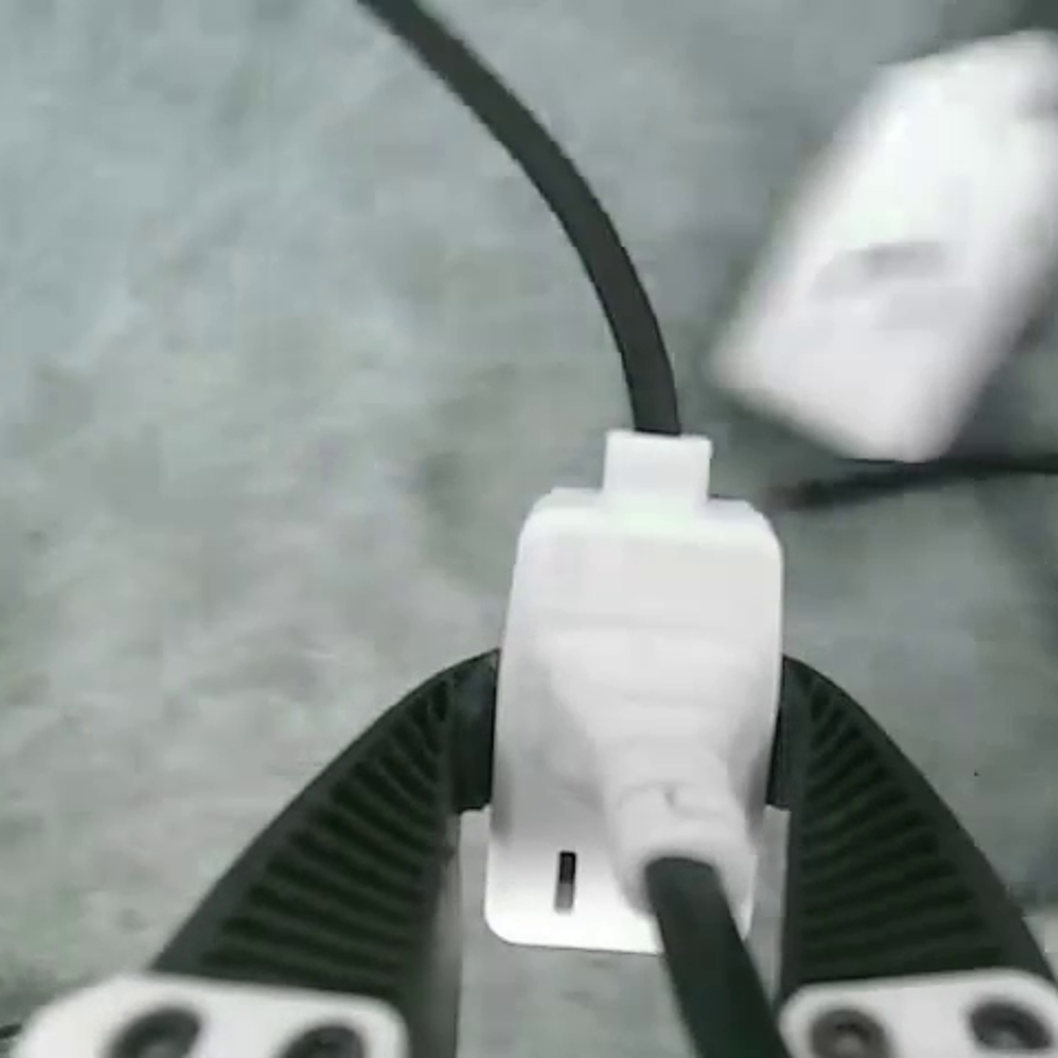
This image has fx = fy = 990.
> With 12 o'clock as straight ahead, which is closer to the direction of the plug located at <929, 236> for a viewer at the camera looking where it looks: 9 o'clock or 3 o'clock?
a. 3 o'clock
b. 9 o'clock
a
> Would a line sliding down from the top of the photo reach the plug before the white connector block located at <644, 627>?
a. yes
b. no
a
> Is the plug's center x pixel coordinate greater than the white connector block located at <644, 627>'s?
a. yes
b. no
a
